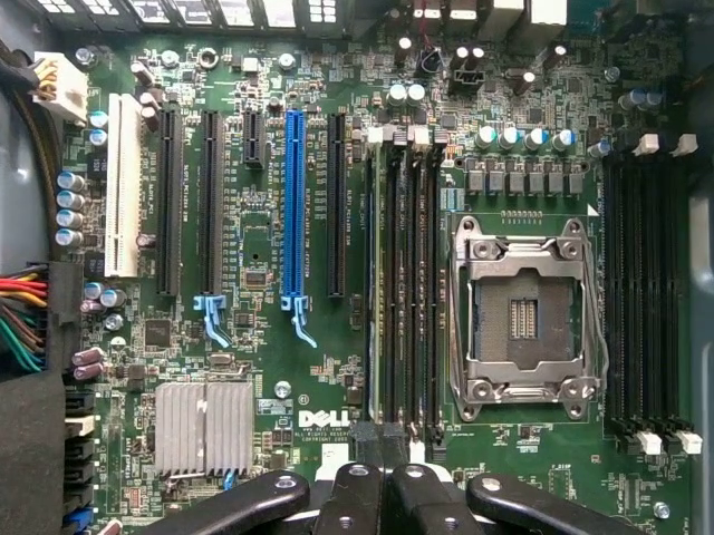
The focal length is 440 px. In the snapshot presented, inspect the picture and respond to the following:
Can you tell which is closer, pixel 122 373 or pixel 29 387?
pixel 29 387

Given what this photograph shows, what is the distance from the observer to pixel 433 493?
0.291 feet

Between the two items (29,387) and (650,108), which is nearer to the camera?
(29,387)

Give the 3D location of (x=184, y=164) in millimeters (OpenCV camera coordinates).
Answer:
(-86, -55, 220)

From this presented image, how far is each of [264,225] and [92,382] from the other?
11.5 centimetres

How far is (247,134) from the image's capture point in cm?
21.3

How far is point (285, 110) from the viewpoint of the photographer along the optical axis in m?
0.224

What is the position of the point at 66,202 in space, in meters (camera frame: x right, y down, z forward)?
(-0.138, -0.034, 0.208)

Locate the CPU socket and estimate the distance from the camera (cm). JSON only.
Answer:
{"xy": [524, 311], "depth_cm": 22.5}

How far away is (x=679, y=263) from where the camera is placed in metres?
0.231

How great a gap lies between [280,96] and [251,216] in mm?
64

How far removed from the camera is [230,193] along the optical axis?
22.1cm

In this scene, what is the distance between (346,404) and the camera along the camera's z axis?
0.723 ft

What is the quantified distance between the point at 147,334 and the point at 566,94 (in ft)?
0.817

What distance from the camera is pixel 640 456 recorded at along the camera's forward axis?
227 millimetres

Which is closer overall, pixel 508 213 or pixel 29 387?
pixel 29 387

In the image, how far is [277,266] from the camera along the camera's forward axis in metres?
0.221

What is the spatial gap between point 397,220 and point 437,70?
0.266 feet
